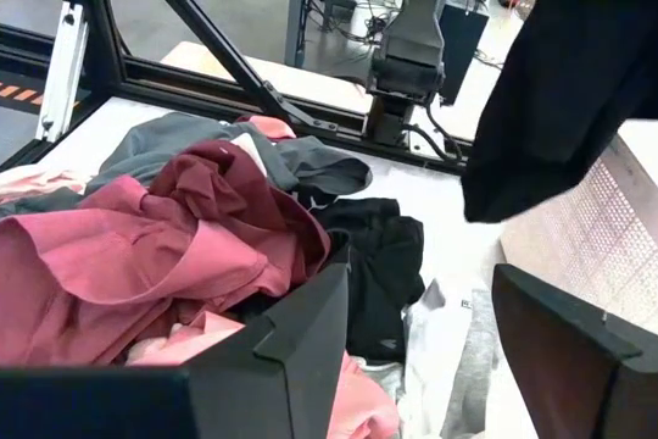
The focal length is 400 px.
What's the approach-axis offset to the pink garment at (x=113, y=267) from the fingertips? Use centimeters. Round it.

Something like 11cm.

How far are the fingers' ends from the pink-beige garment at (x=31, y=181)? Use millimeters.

The fingertips are 354mm from the pink-beige garment at (x=31, y=181).

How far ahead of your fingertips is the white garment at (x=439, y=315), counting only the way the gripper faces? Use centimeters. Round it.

The white garment at (x=439, y=315) is 18cm ahead.

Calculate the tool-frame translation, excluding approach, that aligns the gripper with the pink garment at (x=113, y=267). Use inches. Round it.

To center the pink garment at (x=113, y=267) on the tool axis, the gripper moves 7in to the left and 2in down.

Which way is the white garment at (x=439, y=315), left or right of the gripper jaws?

Right!

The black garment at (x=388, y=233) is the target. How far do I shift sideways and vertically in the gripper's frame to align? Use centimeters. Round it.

The alignment correction needed for the black garment at (x=388, y=233) in the end effector's frame is 1cm to the left and 9cm down.

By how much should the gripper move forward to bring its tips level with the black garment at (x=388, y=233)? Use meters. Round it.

0.26m in the pointing direction.

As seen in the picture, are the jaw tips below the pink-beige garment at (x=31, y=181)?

Yes.

